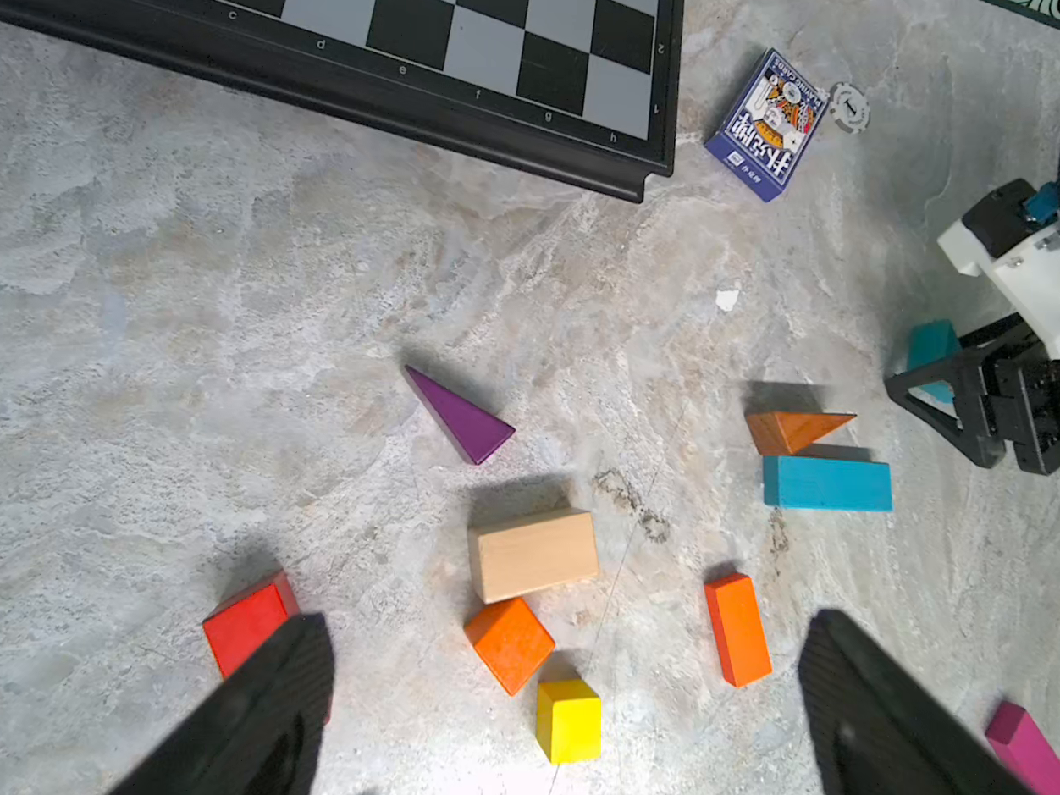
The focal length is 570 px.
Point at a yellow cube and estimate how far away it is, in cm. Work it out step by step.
Pixel: (569, 703)
Opposite edges: (537, 721), (600, 721)
Apparent span = 600 - 537 = 63 px
True span: about 3.0 cm
Depth = focal length * true span / apparent span = 570 * 3.0 / 63 = 27.1 cm
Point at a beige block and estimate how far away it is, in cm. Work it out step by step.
Pixel: (535, 552)
Opposite edges: (471, 567), (594, 541)
Apparent span = sqrt((594 - 471)^2 + (567 - 541)^2) = 126 px
True span: about 6.1 cm
Depth = focal length * true span / apparent span = 570 * 6.1 / 126 = 27.6 cm
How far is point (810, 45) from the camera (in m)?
0.44
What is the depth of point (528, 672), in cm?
26.3
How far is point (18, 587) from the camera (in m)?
0.23
